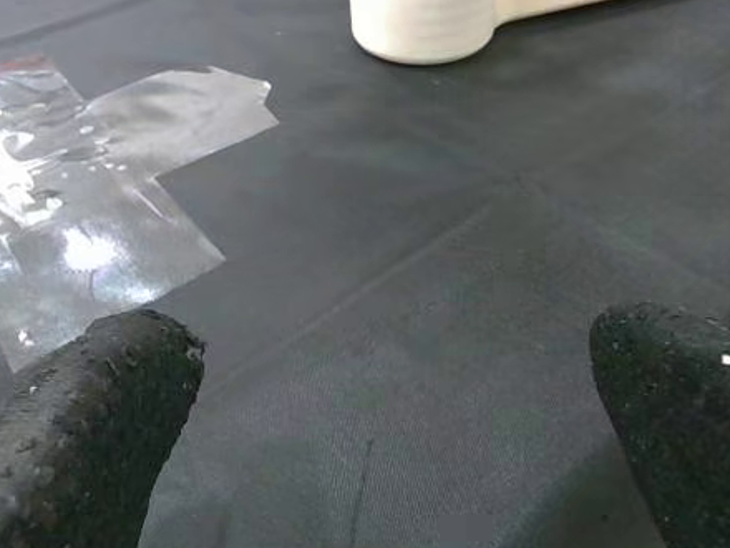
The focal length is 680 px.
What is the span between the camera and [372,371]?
0.166 m

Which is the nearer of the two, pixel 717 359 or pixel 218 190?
pixel 717 359

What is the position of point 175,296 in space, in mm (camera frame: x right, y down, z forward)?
(-52, 6, 184)

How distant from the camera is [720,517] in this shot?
0.235 ft

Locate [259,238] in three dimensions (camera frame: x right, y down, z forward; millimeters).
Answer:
(-31, -10, 198)

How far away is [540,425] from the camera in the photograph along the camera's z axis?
156mm

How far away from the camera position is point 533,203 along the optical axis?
0.673ft

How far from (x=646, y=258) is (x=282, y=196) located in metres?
0.108

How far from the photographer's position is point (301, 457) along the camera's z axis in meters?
0.150

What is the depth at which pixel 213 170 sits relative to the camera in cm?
22.3

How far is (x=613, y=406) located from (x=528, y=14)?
0.224 metres

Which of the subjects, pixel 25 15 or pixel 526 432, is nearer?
pixel 526 432

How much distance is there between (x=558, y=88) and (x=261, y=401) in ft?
0.533

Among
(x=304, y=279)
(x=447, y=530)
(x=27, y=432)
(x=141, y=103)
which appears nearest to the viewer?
(x=27, y=432)

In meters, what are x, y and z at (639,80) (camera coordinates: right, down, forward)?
(0.101, -0.071, 0.251)

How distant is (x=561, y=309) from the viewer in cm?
17.8

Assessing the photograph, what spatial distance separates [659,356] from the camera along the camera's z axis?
0.083 meters

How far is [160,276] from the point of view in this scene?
7.41 inches

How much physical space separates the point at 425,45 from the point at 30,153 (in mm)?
149

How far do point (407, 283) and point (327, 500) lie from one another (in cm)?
6.5

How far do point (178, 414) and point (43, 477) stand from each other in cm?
3.3

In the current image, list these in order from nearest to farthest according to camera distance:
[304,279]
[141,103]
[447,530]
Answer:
1. [447,530]
2. [304,279]
3. [141,103]

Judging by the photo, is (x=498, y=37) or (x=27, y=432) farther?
(x=498, y=37)
